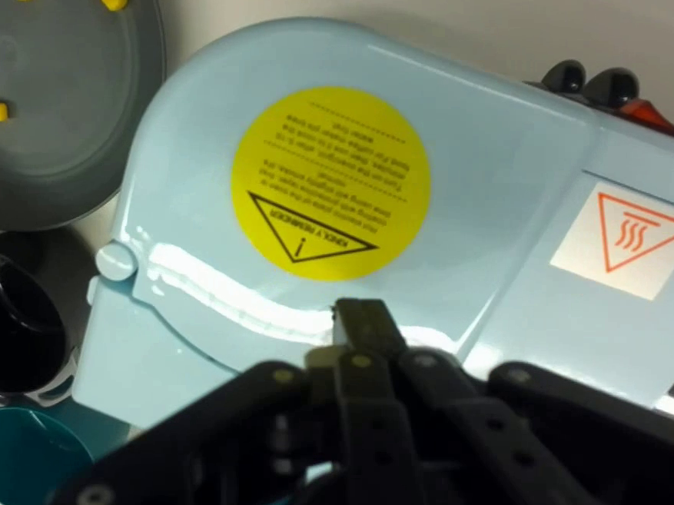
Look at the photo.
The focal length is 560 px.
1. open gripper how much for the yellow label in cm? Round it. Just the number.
6
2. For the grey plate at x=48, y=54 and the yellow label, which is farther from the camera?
grey plate
